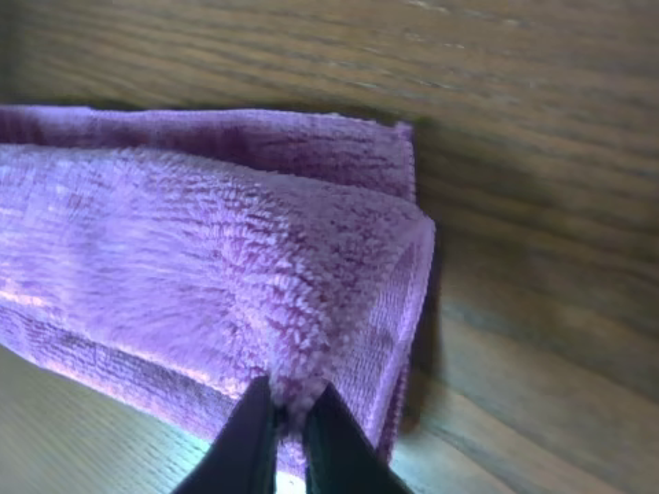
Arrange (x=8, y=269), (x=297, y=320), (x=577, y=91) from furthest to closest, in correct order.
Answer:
(x=8, y=269)
(x=577, y=91)
(x=297, y=320)

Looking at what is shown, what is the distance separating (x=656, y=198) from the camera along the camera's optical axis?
0.395ft

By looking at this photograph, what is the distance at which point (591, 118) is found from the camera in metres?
0.12

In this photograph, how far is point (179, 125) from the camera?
168 mm

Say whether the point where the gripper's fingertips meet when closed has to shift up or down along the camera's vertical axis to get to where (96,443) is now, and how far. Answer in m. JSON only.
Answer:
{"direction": "down", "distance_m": 0.056}

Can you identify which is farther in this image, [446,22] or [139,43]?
[139,43]

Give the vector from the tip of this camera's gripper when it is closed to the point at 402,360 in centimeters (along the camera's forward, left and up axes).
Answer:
(4.4, -3.2, 0.0)

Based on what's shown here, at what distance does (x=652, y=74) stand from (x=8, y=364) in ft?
0.95

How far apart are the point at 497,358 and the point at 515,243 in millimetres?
34

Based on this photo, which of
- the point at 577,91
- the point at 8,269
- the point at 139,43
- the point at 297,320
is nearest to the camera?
the point at 297,320

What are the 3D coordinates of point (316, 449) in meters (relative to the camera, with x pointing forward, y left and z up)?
(0.066, 0.002, -0.030)

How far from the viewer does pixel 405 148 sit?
14.0cm

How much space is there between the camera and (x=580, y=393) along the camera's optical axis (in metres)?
0.13

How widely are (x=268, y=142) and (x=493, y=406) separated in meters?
0.11

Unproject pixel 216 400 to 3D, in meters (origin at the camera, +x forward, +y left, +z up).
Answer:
(0.158, 0.041, -0.055)

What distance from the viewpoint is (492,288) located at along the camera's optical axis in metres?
0.13

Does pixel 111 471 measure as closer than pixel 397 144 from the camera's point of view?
No

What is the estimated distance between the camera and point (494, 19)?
134 mm

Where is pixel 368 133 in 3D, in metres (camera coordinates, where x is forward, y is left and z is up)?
(0.143, -0.012, 0.036)

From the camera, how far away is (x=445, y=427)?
0.14m

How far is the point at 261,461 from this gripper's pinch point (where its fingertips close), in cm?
3.3

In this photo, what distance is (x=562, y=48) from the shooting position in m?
0.13

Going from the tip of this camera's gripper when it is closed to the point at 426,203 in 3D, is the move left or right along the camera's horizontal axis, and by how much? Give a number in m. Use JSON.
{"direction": "right", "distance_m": 0.039}

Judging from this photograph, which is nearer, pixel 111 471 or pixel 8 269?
pixel 8 269

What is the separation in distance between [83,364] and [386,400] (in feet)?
0.42

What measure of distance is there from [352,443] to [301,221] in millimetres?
61

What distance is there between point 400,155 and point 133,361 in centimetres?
12.7
